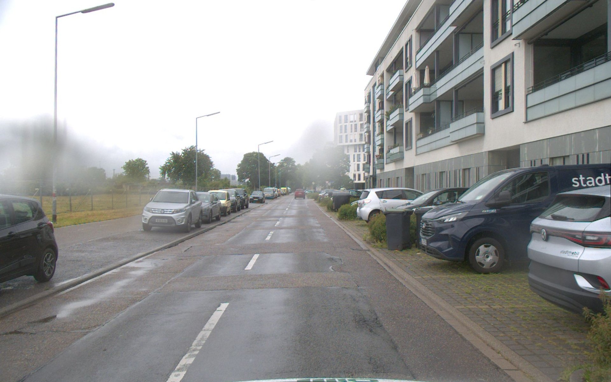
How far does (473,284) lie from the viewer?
864cm

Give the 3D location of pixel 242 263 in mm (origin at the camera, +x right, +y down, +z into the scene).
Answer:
(-1491, 1589, 11368)

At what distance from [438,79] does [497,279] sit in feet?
104

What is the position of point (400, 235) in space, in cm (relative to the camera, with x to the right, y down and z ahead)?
(238, 120, 1364)

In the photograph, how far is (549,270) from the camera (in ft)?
18.8

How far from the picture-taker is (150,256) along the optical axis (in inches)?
534

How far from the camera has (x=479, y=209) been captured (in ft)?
31.5

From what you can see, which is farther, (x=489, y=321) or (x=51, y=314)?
(x=51, y=314)

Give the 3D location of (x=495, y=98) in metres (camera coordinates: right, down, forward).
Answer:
(9.60, -4.45, 26.71)

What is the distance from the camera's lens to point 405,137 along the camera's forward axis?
48929mm

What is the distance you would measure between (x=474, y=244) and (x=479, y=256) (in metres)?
0.22

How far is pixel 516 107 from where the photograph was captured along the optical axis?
78.6 ft

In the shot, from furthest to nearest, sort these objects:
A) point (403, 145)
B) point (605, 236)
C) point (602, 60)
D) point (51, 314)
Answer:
point (403, 145) > point (602, 60) > point (51, 314) > point (605, 236)

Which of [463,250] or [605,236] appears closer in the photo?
[605,236]

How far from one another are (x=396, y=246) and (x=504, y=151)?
16.4 meters

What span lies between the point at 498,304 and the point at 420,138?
3738 centimetres

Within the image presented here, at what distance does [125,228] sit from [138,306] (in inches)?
607

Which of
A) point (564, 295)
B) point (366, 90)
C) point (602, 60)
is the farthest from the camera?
point (366, 90)

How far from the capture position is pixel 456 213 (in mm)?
9718

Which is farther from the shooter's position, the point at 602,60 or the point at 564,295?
the point at 602,60

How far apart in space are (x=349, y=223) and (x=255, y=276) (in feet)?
52.4

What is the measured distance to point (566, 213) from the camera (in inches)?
220

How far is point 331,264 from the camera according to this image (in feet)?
35.9
